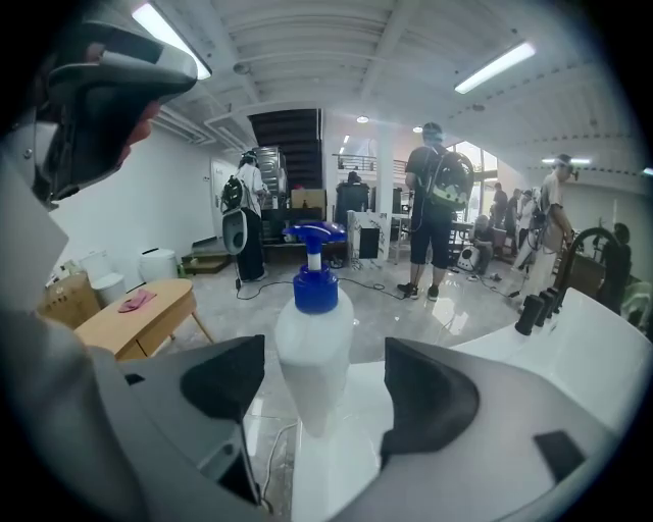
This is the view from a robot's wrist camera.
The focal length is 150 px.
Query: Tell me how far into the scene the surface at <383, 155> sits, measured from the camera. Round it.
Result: About 2.1 m
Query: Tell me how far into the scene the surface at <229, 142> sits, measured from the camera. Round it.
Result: About 2.6 m
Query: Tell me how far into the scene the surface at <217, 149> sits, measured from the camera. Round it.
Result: About 2.9 m
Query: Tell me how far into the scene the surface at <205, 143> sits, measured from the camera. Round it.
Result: About 2.3 m
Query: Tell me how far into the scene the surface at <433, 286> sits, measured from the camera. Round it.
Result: About 1.3 m
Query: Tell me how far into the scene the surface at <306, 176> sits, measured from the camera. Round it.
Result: About 3.6 m
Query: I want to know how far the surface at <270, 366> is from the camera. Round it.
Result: About 0.8 m
